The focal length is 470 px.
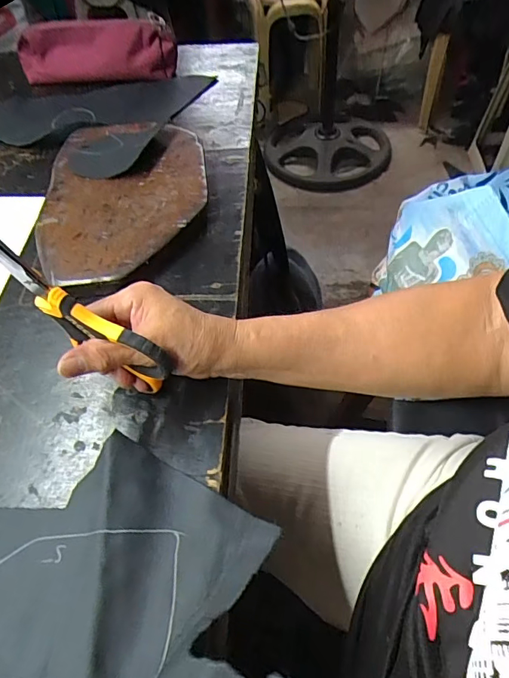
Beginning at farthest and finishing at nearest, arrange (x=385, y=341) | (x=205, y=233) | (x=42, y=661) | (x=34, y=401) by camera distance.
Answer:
(x=205, y=233)
(x=34, y=401)
(x=385, y=341)
(x=42, y=661)

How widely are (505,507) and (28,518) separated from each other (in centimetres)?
28.9

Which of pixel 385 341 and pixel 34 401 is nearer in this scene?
pixel 385 341

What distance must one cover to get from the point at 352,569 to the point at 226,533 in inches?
6.50

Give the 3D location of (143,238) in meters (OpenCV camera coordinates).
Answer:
(-0.109, -0.098, 0.462)

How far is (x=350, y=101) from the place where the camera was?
6.274 feet

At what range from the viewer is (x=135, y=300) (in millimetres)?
338

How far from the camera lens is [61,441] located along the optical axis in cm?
35.5

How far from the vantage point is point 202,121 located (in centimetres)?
63.5

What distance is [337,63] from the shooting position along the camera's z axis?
68.58 inches

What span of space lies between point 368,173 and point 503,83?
1.525 ft

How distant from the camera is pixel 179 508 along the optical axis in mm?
315

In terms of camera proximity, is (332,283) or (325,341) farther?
(332,283)

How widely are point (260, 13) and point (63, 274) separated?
6.852ft

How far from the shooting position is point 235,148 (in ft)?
1.900

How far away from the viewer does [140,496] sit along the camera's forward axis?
1.041 feet

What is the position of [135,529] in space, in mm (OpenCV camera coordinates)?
(-77, 123, 305)

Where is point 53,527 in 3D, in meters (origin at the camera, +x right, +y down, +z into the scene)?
(-0.133, 0.125, 0.313)

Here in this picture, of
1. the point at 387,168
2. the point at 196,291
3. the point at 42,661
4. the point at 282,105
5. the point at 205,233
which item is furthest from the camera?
the point at 282,105

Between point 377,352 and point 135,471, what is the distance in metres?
0.190

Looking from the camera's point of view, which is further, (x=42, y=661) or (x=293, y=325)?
(x=293, y=325)

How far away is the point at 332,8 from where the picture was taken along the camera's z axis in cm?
160.3

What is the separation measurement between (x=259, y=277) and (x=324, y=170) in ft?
2.979
